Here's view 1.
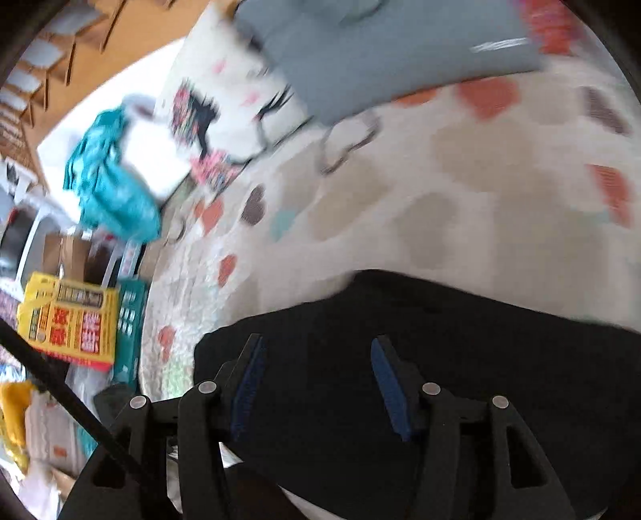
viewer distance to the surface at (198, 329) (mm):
420
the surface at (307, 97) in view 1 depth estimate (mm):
316
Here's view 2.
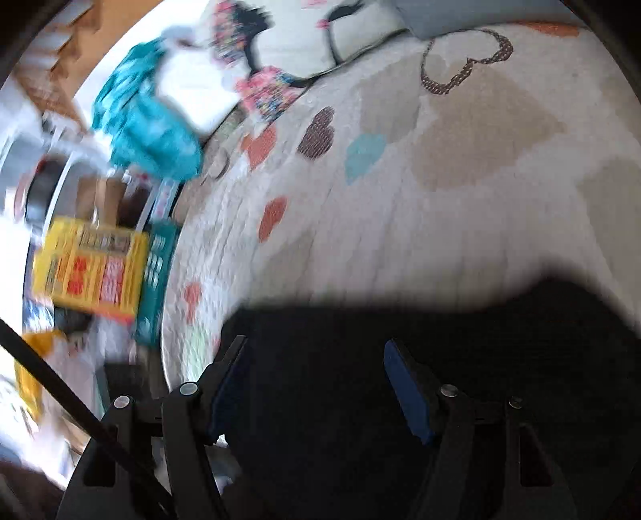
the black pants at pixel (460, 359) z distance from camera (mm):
98
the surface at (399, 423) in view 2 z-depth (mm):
109
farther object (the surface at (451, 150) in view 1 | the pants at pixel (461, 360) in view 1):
surface at (451, 150) in view 1
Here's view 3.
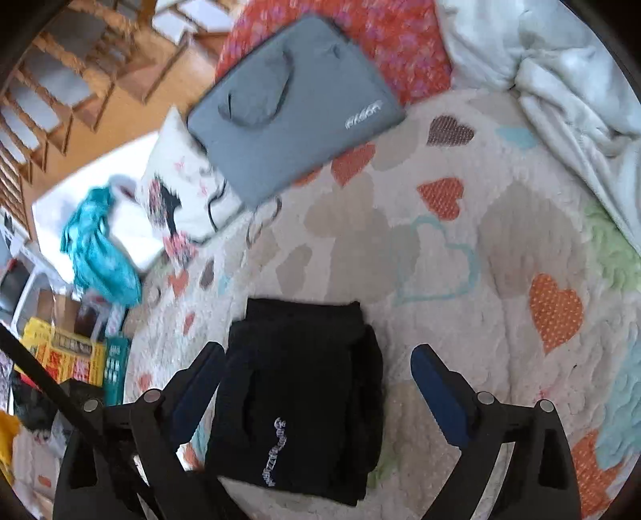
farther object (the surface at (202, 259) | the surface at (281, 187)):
surface at (202, 259)
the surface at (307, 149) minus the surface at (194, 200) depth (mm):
-122
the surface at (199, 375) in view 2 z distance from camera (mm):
351
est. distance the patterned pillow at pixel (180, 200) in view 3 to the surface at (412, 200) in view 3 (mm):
552
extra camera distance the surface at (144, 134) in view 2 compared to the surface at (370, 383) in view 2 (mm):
326
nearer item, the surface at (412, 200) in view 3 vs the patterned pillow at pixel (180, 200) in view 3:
surface at (412, 200) in view 3
